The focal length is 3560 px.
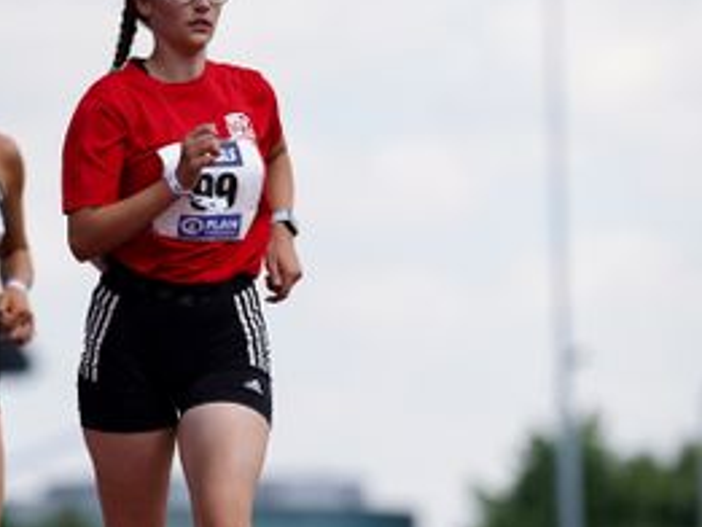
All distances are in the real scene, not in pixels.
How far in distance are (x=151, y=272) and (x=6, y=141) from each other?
7.69ft

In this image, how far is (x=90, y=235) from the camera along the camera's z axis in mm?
8918

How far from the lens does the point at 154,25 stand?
29.9ft

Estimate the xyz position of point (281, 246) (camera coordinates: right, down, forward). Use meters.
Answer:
(-0.18, -0.04, 9.15)

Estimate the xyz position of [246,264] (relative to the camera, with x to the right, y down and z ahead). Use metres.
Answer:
(-0.27, 0.00, 9.11)

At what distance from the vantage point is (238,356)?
897cm

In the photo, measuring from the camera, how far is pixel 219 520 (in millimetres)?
8745

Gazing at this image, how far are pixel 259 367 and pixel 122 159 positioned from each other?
634 millimetres

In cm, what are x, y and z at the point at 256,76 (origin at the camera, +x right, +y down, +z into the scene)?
(-25, -49, 933)

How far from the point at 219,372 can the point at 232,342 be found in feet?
0.30

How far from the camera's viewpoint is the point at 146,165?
904cm

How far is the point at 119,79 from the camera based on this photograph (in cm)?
913

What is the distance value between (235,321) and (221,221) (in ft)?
0.83

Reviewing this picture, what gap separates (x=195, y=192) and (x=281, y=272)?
1.05 ft

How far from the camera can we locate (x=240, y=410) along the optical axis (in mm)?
8906

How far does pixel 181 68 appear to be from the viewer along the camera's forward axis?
9.16 meters

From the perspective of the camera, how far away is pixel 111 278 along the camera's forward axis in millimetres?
9097

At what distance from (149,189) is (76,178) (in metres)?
0.31
